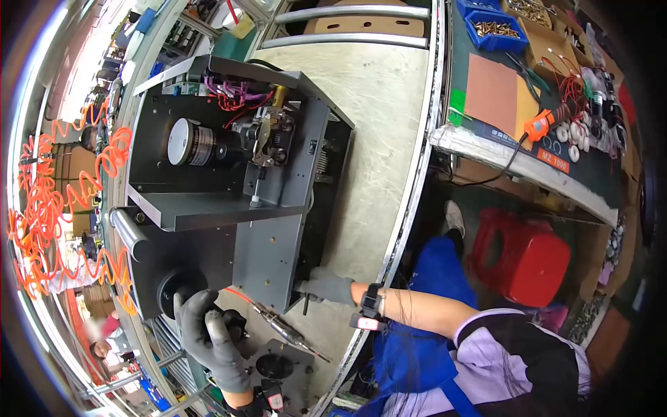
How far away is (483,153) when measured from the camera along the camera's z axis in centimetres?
37.7

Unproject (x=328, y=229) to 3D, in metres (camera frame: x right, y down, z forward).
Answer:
(-0.004, 0.070, 0.511)

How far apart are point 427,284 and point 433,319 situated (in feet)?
0.853

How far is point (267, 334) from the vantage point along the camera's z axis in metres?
0.672

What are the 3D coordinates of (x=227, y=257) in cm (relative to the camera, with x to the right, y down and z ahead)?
(-21.6, 12.1, 40.3)

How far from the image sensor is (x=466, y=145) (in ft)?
1.276

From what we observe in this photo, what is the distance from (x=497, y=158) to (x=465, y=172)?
40.0 centimetres

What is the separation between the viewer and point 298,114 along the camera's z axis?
1.159 feet

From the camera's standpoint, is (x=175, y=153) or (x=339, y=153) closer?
(x=175, y=153)

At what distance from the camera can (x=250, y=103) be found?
348mm

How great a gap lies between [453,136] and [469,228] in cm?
84.7

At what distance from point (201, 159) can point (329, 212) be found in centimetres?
32.8

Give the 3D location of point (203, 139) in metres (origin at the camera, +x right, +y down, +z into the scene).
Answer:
(-0.159, -0.075, 0.226)

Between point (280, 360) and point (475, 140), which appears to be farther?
point (280, 360)

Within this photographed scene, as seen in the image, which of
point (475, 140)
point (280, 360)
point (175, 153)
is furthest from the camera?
point (280, 360)

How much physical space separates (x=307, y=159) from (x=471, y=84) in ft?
1.386

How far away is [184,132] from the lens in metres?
0.207

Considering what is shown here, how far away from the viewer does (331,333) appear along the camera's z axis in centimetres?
55.2

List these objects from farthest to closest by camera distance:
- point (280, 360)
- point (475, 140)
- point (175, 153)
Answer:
1. point (280, 360)
2. point (475, 140)
3. point (175, 153)

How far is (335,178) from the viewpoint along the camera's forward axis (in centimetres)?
50.5

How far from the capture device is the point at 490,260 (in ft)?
2.319

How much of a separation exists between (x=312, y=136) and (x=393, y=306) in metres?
0.331
